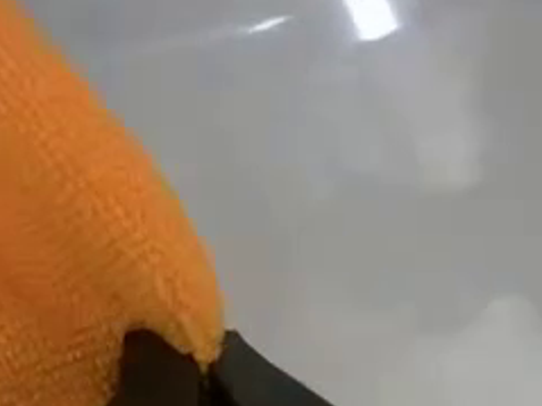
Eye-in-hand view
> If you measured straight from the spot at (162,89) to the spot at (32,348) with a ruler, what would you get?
79 millimetres
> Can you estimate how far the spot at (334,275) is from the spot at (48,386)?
86 millimetres
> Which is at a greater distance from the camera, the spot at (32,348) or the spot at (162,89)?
the spot at (162,89)
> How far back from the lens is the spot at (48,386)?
98 millimetres
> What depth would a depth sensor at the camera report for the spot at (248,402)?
81 millimetres
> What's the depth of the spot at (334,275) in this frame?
171 millimetres
